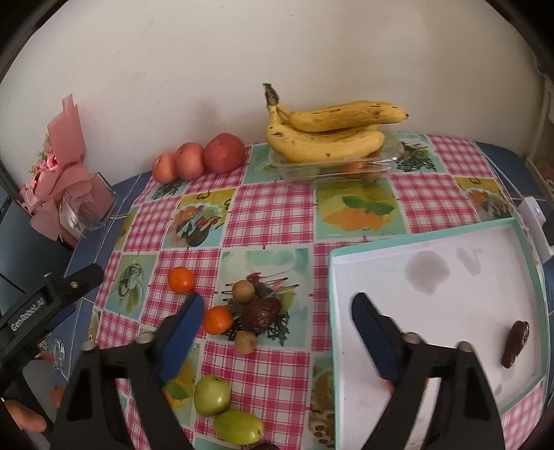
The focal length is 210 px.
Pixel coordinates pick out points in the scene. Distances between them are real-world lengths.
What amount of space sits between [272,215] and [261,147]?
0.19m

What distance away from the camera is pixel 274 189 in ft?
1.06

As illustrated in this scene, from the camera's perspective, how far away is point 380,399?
0.458 ft

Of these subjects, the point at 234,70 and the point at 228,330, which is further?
the point at 234,70

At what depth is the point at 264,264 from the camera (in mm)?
254

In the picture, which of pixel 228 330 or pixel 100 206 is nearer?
pixel 228 330

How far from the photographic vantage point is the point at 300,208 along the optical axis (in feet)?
0.93

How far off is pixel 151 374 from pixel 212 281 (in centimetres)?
21.4

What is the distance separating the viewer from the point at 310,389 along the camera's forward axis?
168 mm

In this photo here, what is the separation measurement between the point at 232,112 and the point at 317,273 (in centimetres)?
34.4

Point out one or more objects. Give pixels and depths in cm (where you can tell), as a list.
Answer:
- white plug box [535,215]
- tangerine [217,320]: 20.1 cm
- clear plastic container [332,166]
- dark wrinkled fruit [261,313]: 19.7 cm
- white tray [450,249]: 19.0 cm

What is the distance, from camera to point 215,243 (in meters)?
0.29

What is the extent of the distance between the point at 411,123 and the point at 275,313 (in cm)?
42.0

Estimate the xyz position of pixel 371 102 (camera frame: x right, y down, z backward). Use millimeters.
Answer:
(133, -191, -232)

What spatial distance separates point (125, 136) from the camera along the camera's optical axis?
411 millimetres

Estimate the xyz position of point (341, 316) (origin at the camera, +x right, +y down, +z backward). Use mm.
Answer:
(65, 79, -195)

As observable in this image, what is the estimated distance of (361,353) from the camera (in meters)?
0.17

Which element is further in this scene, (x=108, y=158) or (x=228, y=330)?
(x=108, y=158)
